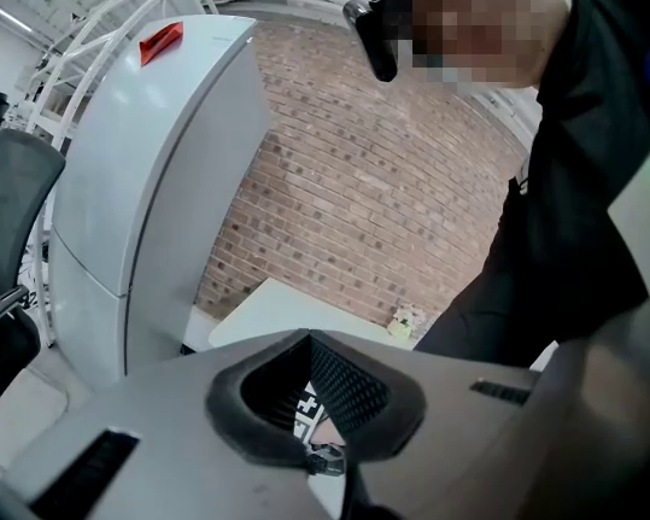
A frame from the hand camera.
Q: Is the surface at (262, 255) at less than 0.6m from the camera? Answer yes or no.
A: no
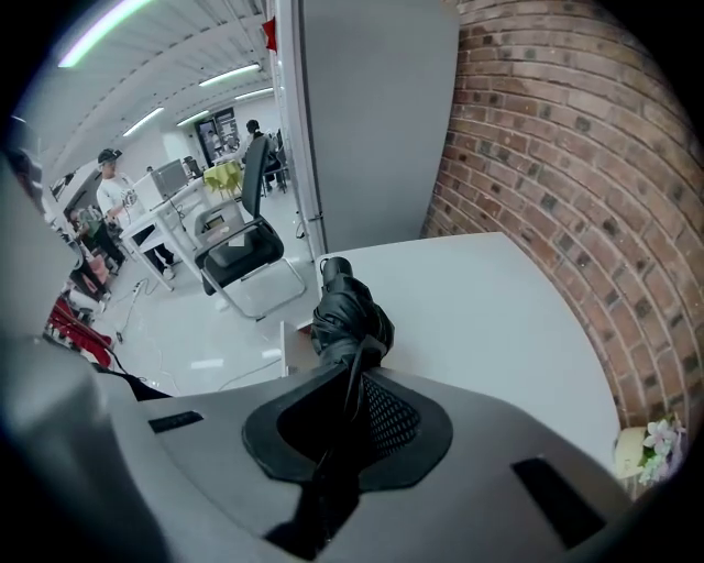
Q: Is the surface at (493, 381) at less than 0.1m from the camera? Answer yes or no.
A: no
